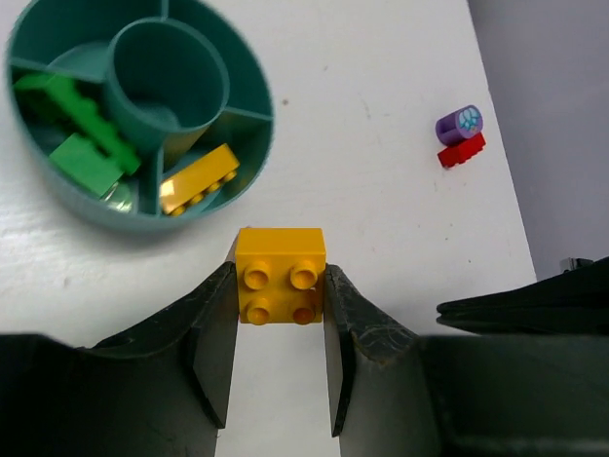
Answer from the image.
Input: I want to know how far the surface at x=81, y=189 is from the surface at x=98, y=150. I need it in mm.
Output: 24
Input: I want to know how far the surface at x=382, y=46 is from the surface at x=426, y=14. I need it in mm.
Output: 122
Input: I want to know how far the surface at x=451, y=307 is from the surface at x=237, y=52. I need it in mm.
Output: 219
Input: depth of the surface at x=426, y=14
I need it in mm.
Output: 537
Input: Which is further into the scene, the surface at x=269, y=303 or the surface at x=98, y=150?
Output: surface at x=98, y=150
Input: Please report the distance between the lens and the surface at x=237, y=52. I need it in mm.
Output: 265
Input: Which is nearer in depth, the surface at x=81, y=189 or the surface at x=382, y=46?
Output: surface at x=81, y=189
